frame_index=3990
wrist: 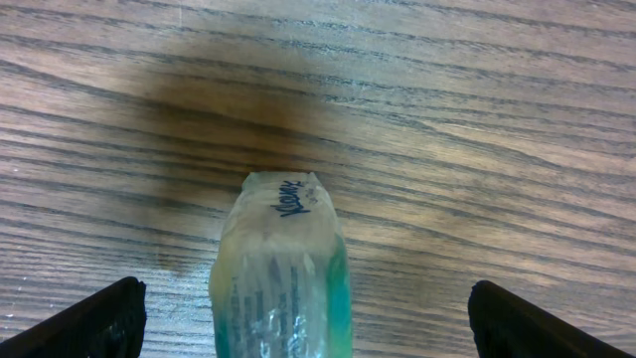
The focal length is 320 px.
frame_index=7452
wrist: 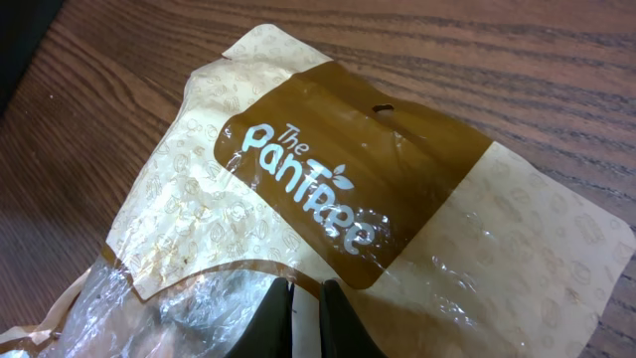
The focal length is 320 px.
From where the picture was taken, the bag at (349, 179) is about 9.3 cm away.
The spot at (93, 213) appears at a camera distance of 17.1 cm.
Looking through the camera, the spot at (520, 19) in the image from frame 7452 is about 10.9 cm away.
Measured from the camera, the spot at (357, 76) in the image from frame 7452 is 12.8 cm away.
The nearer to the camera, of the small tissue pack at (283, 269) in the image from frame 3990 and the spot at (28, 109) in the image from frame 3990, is the small tissue pack at (283, 269) in the image from frame 3990.
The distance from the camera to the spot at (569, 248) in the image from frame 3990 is 12.7 cm.
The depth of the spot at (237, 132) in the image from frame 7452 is 10.8 cm.
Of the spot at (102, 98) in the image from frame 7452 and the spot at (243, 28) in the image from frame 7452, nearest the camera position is the spot at (243, 28) in the image from frame 7452.
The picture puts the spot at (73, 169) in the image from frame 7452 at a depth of 18.6 cm.
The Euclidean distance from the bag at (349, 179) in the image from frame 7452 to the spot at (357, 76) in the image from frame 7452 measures 5.5 cm.
